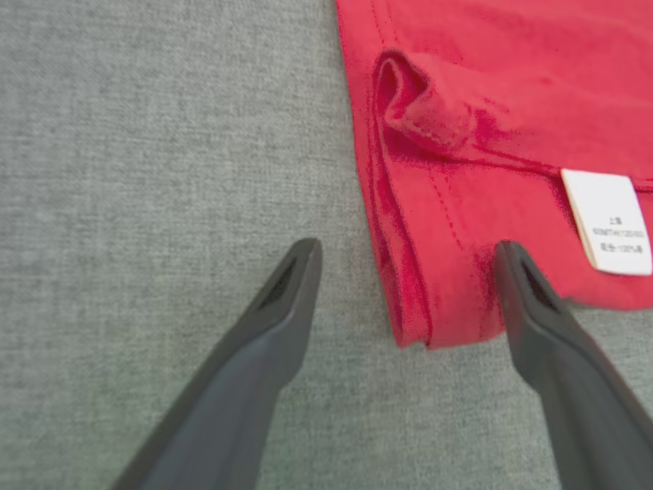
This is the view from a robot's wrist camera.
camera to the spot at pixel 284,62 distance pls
13 centimetres

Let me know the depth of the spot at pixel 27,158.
11 centimetres

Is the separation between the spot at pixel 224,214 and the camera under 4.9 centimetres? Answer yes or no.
no

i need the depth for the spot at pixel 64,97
11 centimetres

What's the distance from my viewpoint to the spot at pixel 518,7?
14 centimetres

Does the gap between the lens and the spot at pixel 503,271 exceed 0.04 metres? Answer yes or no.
yes

